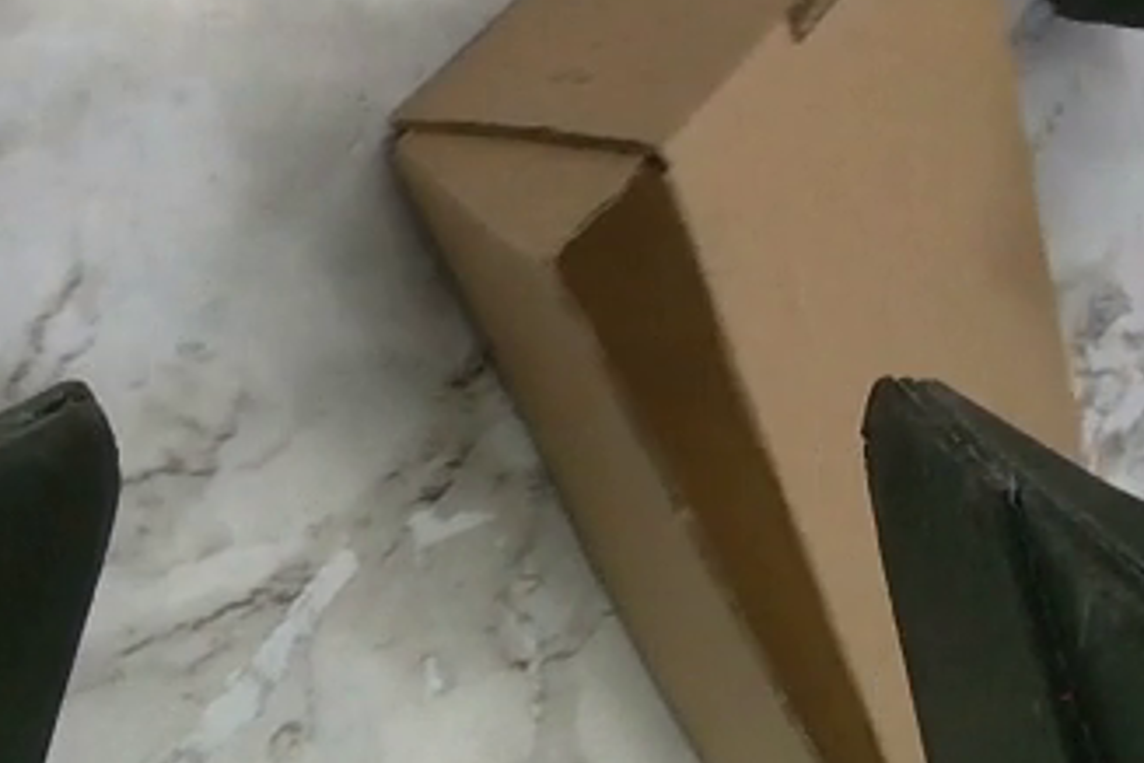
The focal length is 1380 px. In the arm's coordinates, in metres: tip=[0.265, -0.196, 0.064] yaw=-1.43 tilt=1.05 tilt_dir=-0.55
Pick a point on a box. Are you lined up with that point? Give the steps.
Box: at (718, 180)
Spot straight below the gripper: (203, 342)
Gap right in the picture ≈ 0.043 m
Gap up in the picture ≈ 0.022 m
Picture right, in the arm's axes = (cos(yaw), sin(yaw)) = (cos(-1.43), sin(-1.43)) = (0.140, -0.990)
Picture up, in the arm's axes = (-sin(yaw), cos(yaw)) = (0.990, 0.140)
Move = gap right * picture right + gap up * picture up = 0.043 * (0.140, -0.990) + 0.022 * (0.990, 0.140) = (0.028, -0.039) m
Target = tip + move = (0.265, -0.196) + (0.028, -0.039) = (0.293, -0.235) m
Length of the move = sqrt(0.028^2 + (-0.039)^2) = 0.048 m
Lined up (within 0.02 m)? 0.048 >= 0.02, so no
